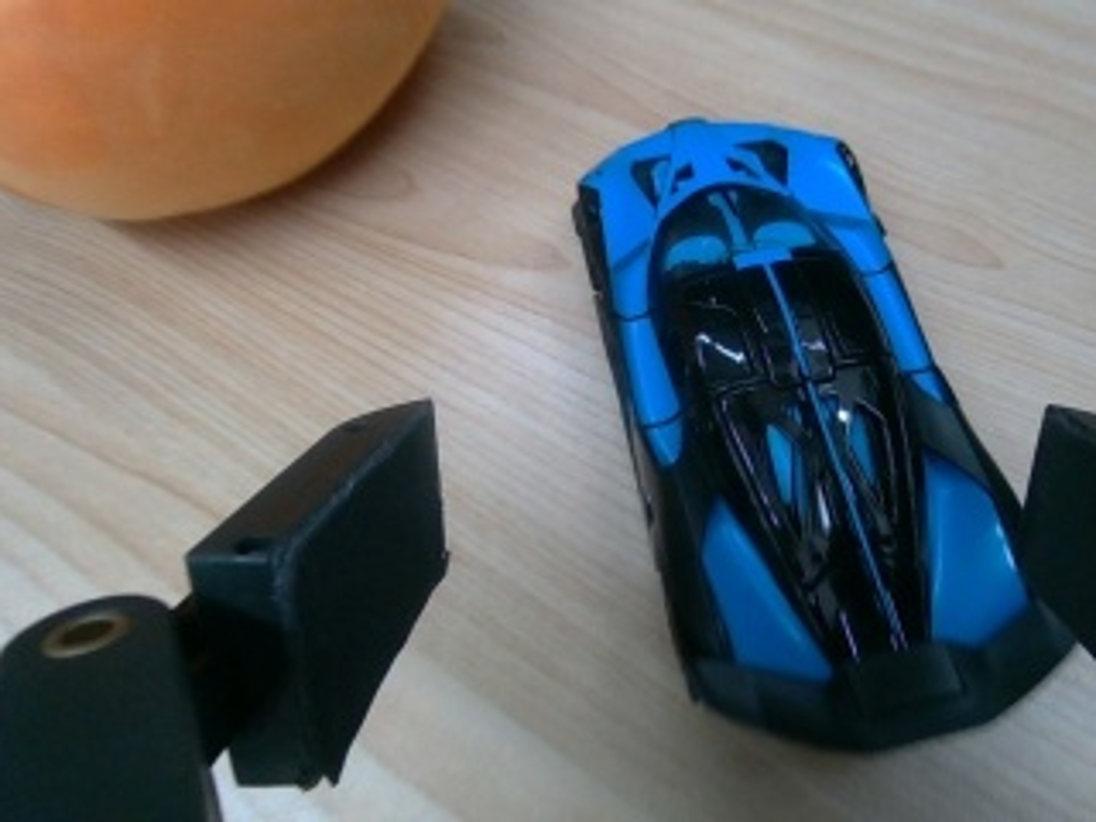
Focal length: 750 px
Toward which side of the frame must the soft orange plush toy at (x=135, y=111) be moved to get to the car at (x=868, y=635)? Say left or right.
right
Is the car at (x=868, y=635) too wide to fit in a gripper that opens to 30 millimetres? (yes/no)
yes
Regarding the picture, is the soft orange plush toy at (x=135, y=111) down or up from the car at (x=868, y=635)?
up
